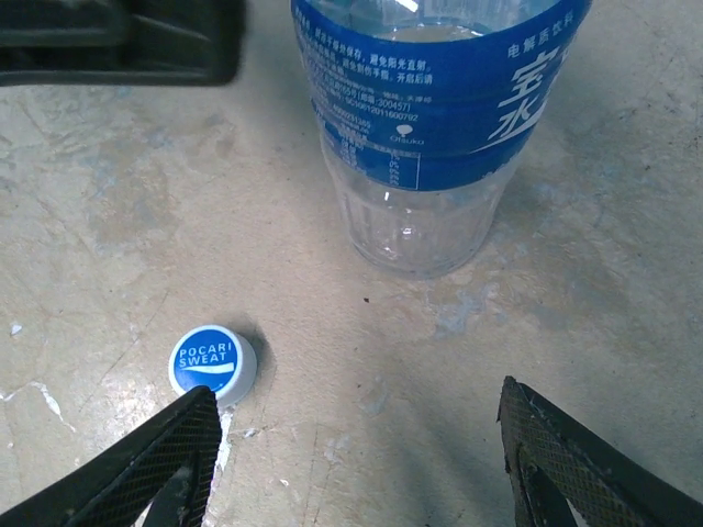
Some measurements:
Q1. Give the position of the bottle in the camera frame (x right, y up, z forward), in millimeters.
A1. (15, 33, 83)

